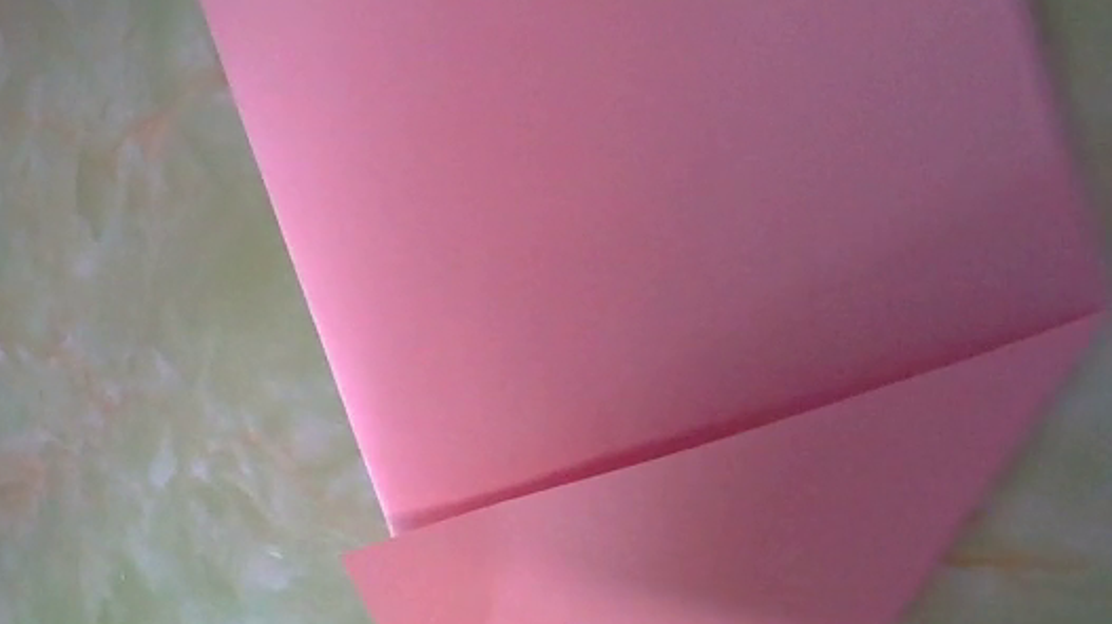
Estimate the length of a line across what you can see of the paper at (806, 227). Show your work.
Actual size ≈ 11.2 cm
Endpoints: (330, 356), (1068, 157)
Size in pixels = √((1068 - 330)² + (356 - 157)²) = 764 px
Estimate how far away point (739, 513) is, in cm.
11.1
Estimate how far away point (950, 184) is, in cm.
9.0
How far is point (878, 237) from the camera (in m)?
0.095
